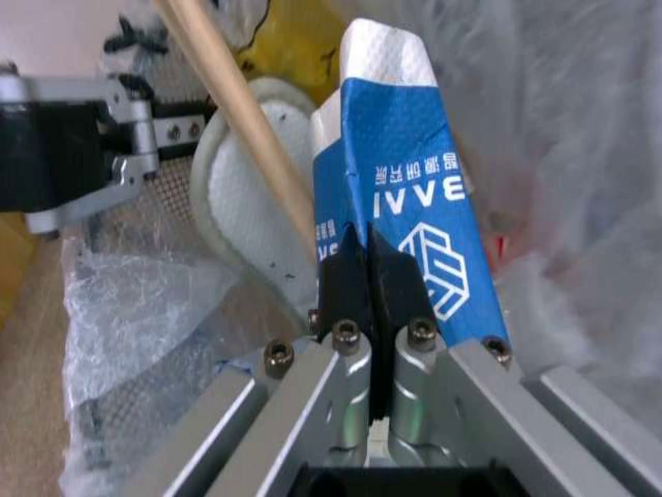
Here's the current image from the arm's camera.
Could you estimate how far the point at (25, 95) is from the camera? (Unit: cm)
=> roughly 11.9 centimetres
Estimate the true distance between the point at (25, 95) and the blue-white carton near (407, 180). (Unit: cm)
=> roughly 15.0 centimetres
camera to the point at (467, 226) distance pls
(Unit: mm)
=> roughly 143 millimetres
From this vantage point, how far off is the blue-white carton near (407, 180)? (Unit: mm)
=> roughly 154 millimetres
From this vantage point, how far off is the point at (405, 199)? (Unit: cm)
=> roughly 15.2 centimetres
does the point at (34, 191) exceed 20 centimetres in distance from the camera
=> no
